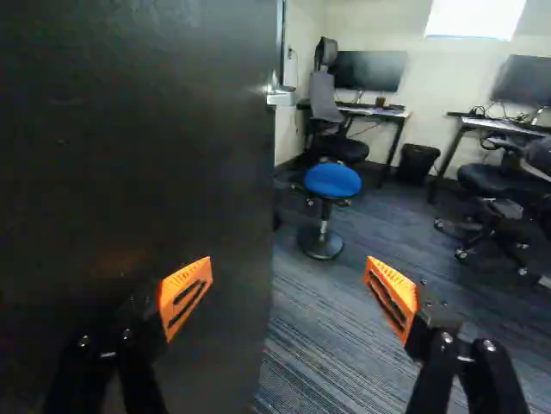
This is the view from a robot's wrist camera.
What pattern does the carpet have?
Streaky stripes
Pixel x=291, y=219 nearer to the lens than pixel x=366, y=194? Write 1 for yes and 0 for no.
1
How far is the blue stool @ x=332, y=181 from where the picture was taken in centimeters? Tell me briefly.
I'd say 116 centimeters.
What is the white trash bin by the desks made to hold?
The bin by the desks is black, not white.
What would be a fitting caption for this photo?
Robot gripper at an office doorway
